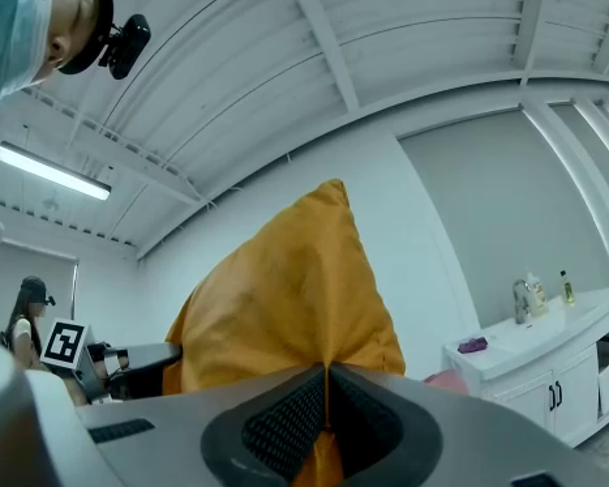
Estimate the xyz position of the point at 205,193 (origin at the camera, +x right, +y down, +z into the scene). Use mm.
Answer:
(-1162, -593, 2215)

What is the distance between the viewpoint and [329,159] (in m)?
1.75

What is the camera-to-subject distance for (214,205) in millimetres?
2352

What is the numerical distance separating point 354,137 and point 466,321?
5.727 feet

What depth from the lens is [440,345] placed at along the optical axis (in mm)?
919

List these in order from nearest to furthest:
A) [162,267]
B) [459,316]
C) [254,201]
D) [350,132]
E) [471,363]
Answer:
[471,363], [459,316], [350,132], [254,201], [162,267]

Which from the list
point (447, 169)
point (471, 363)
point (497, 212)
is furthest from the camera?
point (447, 169)

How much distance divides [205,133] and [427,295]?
2.29 meters

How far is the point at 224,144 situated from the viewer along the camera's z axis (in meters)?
1.87

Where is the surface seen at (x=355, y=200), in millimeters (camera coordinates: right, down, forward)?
(392, -343, 1501)

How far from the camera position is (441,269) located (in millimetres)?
1061

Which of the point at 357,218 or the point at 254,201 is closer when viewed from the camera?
the point at 357,218

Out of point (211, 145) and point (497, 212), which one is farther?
point (211, 145)

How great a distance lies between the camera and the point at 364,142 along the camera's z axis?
1640 millimetres

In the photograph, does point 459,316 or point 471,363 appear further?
point 459,316

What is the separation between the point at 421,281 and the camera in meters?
1.10

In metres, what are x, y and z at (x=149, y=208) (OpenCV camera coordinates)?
(-2.114, -0.521, 2.369)

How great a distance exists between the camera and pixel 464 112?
1355mm

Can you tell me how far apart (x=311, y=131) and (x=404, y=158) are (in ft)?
2.86

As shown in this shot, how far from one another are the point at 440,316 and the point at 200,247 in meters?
2.48

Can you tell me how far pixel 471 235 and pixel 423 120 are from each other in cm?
113.2

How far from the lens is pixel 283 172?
1.96m

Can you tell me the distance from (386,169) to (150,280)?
355.3cm
